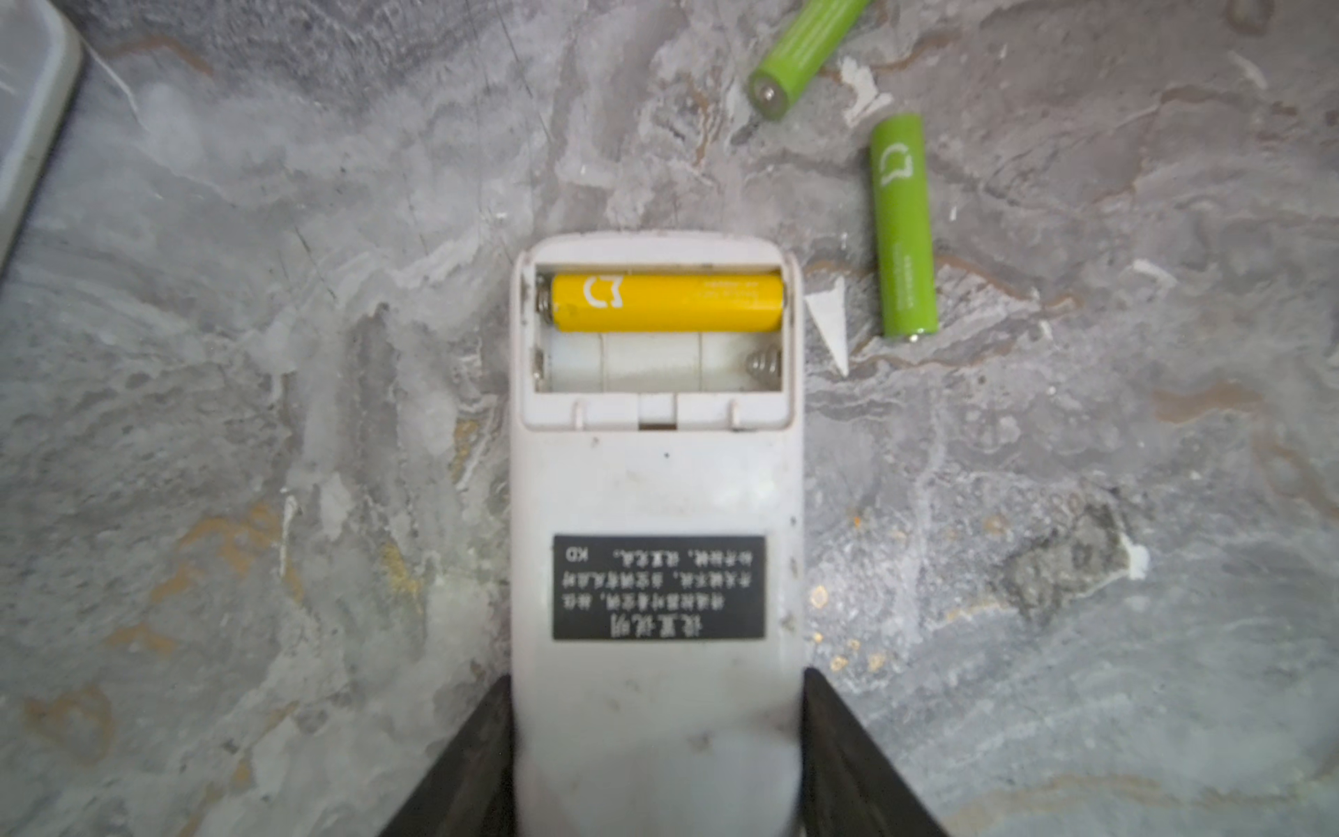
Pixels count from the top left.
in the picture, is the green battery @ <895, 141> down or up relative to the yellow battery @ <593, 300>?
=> up
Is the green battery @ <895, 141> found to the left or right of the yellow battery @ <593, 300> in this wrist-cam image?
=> right
